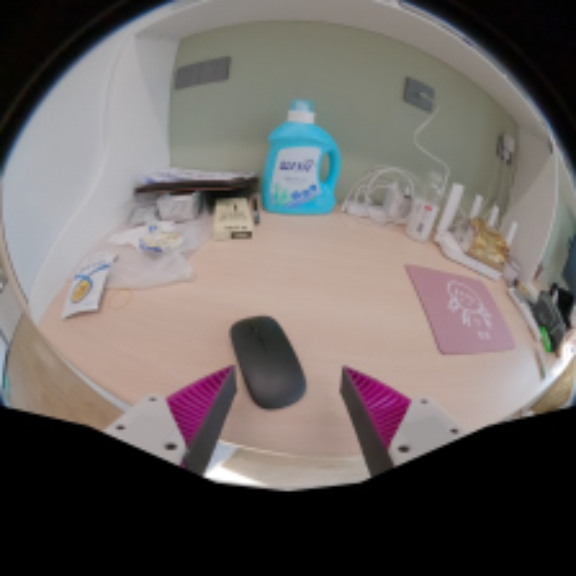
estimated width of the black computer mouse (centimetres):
4.9
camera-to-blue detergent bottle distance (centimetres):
45.8
